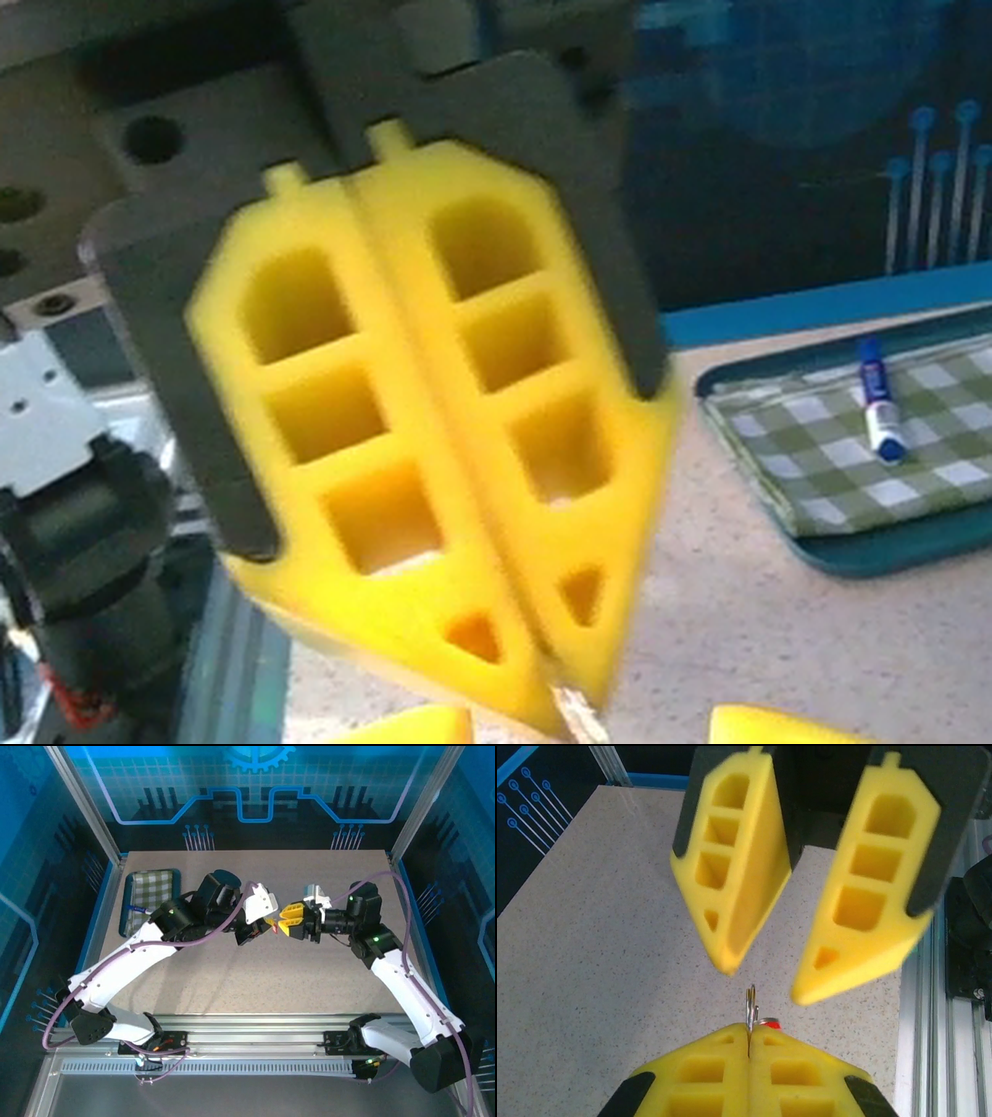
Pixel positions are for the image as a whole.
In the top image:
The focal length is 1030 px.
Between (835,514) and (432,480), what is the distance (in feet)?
1.72

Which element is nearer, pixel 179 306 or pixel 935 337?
pixel 179 306

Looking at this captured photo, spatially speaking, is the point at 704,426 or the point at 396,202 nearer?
the point at 396,202

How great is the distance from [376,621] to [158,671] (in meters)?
0.49

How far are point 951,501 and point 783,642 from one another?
0.470ft

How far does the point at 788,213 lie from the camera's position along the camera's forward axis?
811 millimetres

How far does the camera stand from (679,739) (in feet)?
1.58

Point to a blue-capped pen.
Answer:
[880, 397]

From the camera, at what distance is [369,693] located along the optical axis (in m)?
0.54

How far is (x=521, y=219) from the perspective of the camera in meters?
0.11

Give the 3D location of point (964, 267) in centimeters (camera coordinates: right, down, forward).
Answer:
(40.1, -9.0, 85.4)

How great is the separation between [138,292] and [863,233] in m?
0.81

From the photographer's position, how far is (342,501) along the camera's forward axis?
103mm

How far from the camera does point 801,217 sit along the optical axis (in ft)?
2.67

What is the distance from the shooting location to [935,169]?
0.80 m

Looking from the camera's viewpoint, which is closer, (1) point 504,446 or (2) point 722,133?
(1) point 504,446

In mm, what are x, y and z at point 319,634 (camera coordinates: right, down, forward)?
(-17, 26, 103)

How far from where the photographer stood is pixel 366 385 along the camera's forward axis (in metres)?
0.10
